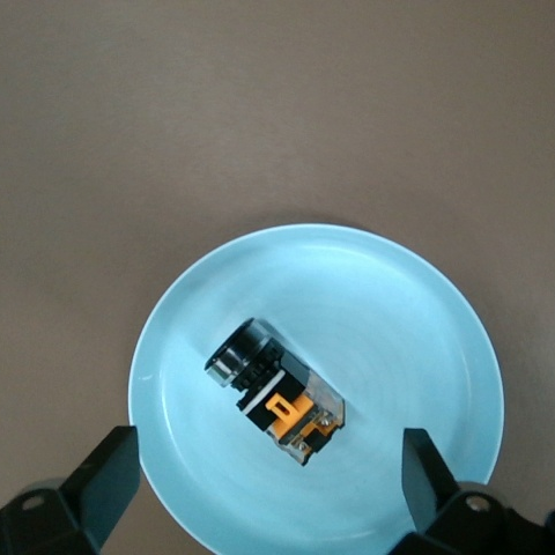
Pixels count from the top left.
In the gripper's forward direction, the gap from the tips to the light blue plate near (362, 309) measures 7.0 centimeters.
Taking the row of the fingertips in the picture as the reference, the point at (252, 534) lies below it.
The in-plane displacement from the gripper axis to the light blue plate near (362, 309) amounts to 4.3 centimeters right and 4.3 centimeters up.
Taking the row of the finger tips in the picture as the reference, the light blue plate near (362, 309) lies above it.
